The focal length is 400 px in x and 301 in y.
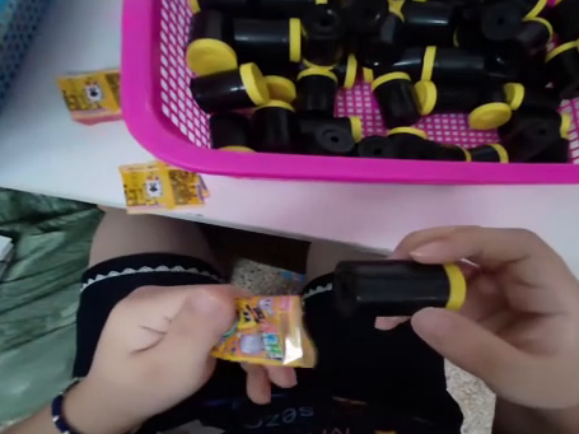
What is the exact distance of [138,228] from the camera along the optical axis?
1.715 ft

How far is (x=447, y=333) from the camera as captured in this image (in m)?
0.134

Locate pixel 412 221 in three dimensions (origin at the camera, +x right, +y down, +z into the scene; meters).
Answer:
(0.098, 0.005, 0.317)

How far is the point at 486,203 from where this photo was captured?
320mm

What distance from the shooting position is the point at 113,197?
11.88 inches

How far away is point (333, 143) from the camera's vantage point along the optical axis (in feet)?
0.894

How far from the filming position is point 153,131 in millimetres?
220

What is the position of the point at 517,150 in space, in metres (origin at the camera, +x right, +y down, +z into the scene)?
(0.168, -0.064, 0.297)

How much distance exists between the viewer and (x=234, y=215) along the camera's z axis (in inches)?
11.74

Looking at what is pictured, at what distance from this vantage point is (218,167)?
21.7 cm

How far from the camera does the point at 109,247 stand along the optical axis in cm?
51.3

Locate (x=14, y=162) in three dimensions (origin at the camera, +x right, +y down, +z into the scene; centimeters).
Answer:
(-18.5, -4.6, 30.5)
